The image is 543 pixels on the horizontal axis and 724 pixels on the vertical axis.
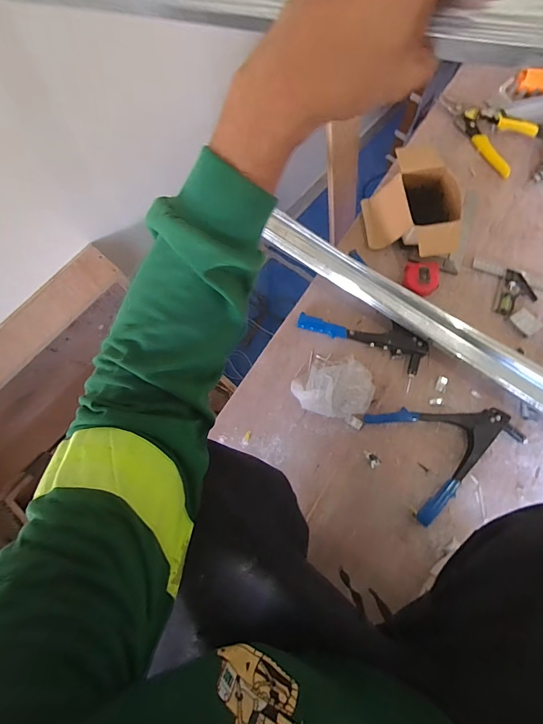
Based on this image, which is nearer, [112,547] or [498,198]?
[112,547]

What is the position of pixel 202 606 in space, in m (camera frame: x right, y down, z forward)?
(-0.058, 0.206, 0.325)

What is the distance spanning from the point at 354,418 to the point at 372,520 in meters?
0.180

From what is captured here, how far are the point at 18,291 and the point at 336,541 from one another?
2.780 ft

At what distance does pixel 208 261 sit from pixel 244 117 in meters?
0.084

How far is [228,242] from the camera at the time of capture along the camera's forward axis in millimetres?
248

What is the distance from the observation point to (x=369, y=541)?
26.37 inches

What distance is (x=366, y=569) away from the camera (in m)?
0.658

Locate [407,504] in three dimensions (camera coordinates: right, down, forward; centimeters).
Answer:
(24.1, 25.2, 68.2)

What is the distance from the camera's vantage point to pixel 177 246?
0.799 feet

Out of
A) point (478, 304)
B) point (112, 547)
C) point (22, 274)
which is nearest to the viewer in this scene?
point (112, 547)

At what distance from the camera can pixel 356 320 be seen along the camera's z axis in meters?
0.760

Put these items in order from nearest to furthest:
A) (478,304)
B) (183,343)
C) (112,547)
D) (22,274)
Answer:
(112,547) < (183,343) < (478,304) < (22,274)

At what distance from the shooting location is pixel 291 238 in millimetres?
724

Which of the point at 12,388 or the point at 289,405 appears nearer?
the point at 289,405

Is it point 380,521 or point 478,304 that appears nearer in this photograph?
point 380,521

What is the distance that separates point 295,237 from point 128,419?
54.6 cm

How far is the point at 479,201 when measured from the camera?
2.634 ft

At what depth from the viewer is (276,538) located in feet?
1.285

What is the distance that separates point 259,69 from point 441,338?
59.6 cm

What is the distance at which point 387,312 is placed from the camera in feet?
2.332

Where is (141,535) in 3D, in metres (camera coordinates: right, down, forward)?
(-0.080, 0.106, 0.237)

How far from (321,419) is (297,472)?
105 mm
